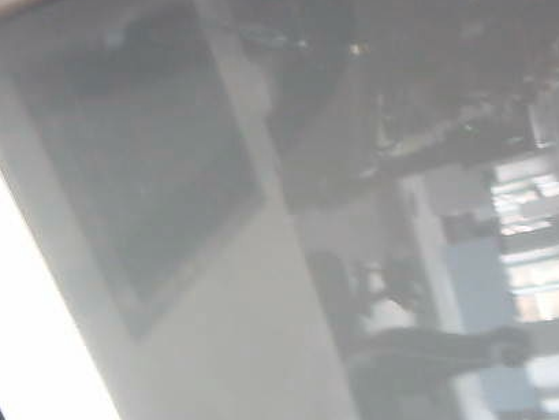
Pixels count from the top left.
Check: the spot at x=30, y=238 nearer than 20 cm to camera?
no
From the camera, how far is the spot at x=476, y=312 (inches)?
13.0
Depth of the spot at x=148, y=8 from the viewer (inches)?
12.3
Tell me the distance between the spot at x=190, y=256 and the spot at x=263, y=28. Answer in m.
0.131
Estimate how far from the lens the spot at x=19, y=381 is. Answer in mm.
382
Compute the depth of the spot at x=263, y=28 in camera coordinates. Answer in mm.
303
